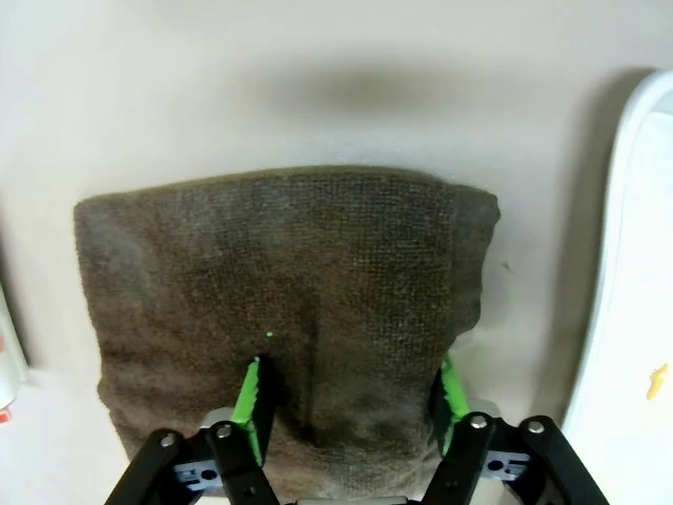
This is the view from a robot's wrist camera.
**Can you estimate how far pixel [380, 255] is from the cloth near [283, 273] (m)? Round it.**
around 0.03 m

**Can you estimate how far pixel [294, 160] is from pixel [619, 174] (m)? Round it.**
around 0.11 m

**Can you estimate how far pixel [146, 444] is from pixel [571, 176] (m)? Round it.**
around 0.17 m

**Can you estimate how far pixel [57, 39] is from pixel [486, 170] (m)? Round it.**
around 0.19 m

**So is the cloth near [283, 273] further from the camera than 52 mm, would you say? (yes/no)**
yes

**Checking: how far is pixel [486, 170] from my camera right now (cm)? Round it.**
around 13 cm

